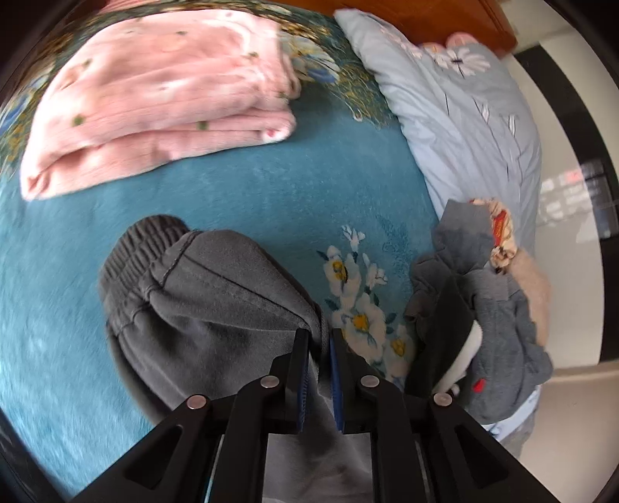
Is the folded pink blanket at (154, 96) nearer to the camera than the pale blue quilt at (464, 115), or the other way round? The folded pink blanket.
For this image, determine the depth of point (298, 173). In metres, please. Approx. 0.271 metres.
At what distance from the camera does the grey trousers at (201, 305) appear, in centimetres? Approx. 12.0 centimetres.
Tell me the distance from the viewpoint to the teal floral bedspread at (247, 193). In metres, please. Approx. 0.235 metres.
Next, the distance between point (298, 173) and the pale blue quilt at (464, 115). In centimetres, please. Approx. 54.4 centimetres.
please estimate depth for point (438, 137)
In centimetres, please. Approx. 37.6 centimetres.
